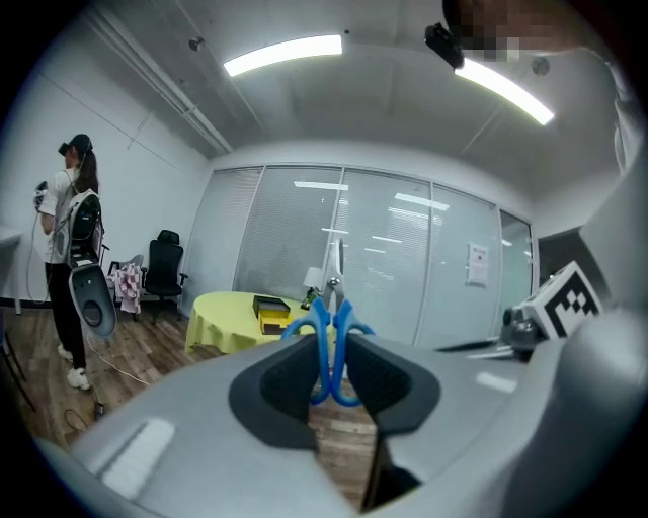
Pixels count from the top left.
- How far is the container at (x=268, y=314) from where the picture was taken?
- about 0.87 metres
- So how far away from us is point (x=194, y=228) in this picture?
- about 1.91 metres
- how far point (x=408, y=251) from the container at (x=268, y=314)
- about 1.44 metres
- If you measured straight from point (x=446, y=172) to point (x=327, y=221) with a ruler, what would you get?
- about 1.72 metres
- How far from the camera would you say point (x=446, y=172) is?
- about 1.55 metres
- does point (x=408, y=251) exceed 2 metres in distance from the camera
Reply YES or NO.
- NO
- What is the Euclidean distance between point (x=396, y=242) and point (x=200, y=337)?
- about 1.75 metres
